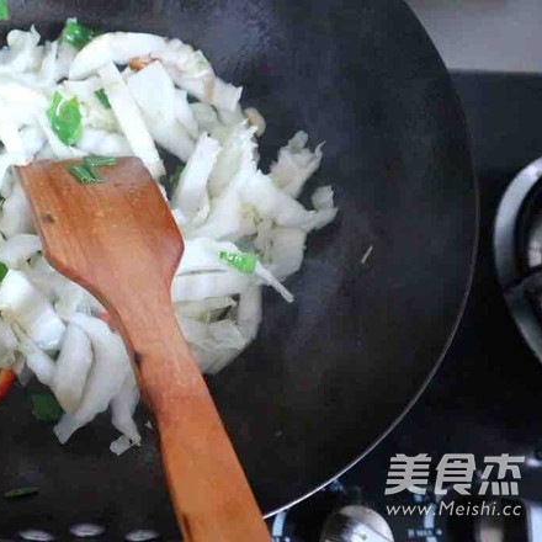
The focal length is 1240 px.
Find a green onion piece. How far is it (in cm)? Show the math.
Position in the image: (65, 118)
Endpoints: (58, 91), (72, 144)
Size in the image = sqrt((72 - 58)^2 + (144 - 91)^2) = 55 px
Physical size: about 2.5 cm
Distance = focal length * physical size / size in the image = 1240 * 2.5 / 55 = 56.4 cm
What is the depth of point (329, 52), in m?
0.568
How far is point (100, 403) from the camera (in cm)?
51.6
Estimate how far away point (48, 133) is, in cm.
56.6
